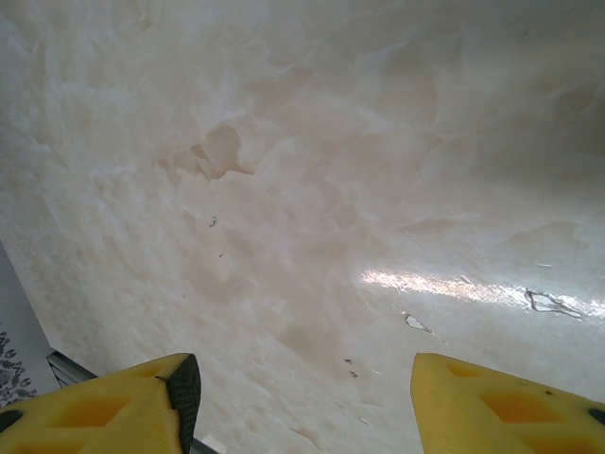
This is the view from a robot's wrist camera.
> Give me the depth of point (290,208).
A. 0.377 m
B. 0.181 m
B.
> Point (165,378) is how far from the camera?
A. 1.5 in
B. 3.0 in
B.
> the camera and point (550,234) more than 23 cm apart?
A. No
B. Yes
A.
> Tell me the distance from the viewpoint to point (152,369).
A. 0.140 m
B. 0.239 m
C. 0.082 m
C.
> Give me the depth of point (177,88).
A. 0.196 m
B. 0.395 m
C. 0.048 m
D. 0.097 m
A.
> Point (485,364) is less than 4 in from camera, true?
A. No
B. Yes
A.
